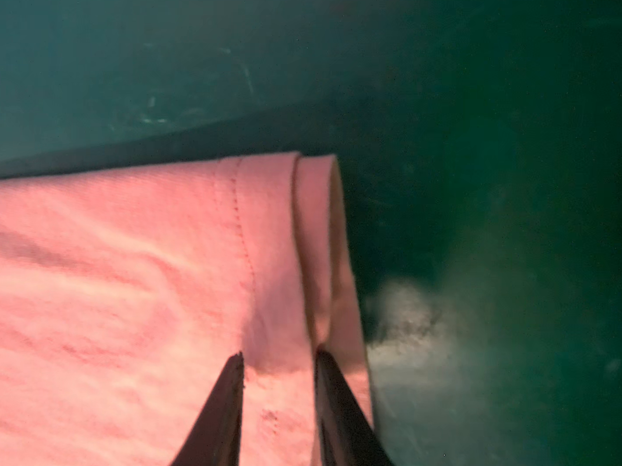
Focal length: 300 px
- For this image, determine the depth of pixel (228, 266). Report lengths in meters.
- From the lens, pixel (228, 266) is about 0.086 m away.
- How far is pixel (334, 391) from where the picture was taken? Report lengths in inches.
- Pixel (334, 391) sits 3.2 in from the camera.
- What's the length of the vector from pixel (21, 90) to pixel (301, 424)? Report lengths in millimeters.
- As the crow flies, pixel (21, 90) to pixel (301, 424) is 133 mm.
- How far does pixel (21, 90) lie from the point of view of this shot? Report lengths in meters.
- Pixel (21, 90) appears at a camera distance of 0.077 m.
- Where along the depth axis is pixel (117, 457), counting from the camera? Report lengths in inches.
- The camera sees pixel (117, 457) at a depth of 5.3 in.
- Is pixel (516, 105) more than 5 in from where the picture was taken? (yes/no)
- No
